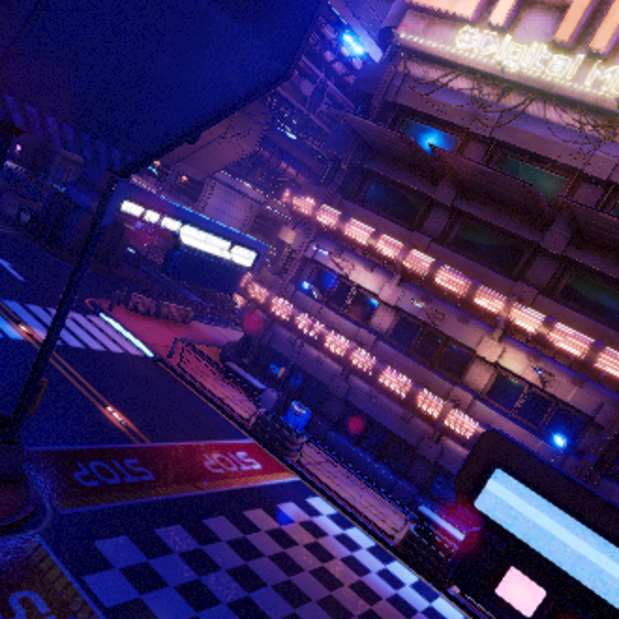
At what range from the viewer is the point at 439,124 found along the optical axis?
2708 cm

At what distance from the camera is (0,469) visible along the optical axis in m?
13.2

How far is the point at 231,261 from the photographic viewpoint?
16.3m

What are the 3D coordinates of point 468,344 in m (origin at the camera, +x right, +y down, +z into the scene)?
(6.39, 1.51, 24.20)

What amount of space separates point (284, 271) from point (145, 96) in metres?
18.0

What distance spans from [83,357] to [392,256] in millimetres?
13208

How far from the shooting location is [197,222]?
14709 mm

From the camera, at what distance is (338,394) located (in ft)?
87.6

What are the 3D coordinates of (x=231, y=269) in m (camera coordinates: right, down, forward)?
(-2.08, -0.99, 16.30)

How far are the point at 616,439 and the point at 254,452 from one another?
13.2 meters

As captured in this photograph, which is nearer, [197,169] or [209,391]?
[209,391]

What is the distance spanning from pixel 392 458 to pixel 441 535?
393cm

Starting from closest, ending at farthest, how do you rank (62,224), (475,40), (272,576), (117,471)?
1. (272,576)
2. (117,471)
3. (475,40)
4. (62,224)

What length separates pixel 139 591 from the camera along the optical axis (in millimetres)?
12241

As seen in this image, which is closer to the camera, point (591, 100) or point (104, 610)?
point (104, 610)

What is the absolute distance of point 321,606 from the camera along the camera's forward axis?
14.9 meters

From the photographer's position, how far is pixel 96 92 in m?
12.2

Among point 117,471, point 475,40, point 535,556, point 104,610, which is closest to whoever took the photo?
point 535,556

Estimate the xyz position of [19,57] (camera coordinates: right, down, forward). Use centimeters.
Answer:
(-502, -429, 1102)

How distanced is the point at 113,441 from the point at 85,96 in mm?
10122

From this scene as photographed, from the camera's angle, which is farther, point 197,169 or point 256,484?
point 197,169

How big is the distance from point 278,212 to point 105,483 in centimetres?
4719

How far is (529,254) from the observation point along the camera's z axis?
23713mm
